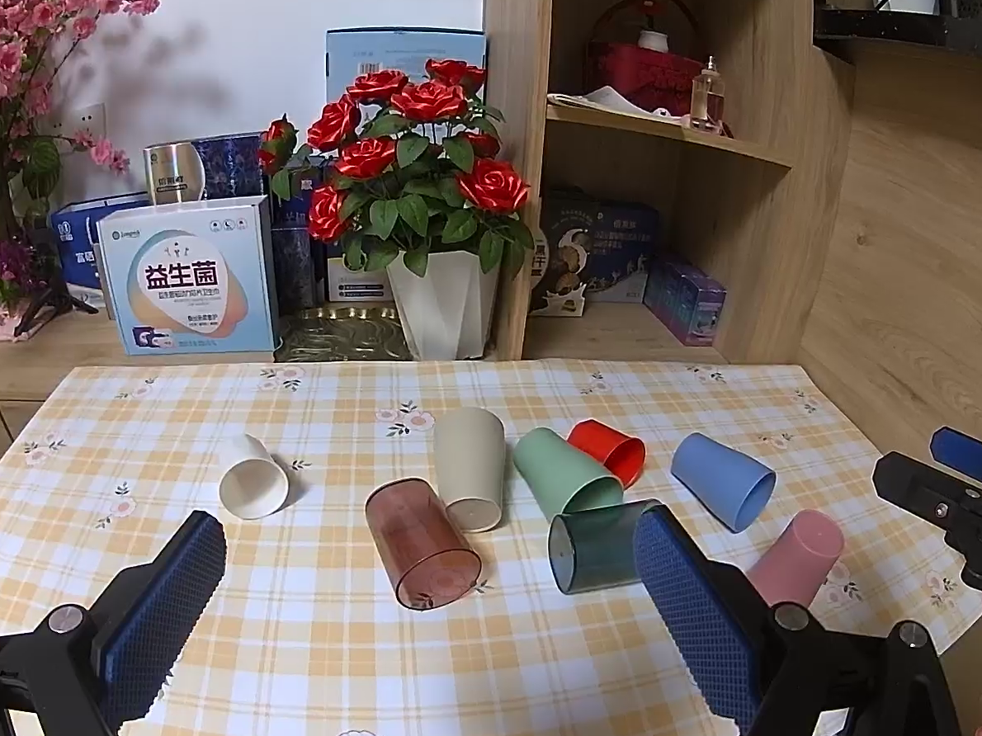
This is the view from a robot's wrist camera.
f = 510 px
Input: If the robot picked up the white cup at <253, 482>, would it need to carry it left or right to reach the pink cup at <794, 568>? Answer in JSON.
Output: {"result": "right"}
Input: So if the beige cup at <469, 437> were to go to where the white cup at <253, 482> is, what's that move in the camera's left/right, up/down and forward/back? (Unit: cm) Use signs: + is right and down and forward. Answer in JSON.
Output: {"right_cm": -20.0, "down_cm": 4.2, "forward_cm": -2.1}
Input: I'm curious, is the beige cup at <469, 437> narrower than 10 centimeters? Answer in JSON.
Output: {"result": true}
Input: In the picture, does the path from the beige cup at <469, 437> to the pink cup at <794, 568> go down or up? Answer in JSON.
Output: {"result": "down"}
